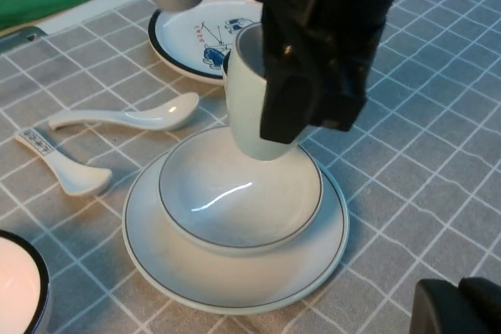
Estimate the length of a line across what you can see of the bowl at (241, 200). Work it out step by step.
True size: about 12.3 cm
Edge pixels: (160, 173), (315, 215)
Apparent size = sqrt((315 - 160)^2 + (215 - 173)^2) = 161 px
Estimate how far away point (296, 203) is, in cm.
38.3
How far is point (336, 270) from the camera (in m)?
0.380
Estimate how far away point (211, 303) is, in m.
0.335
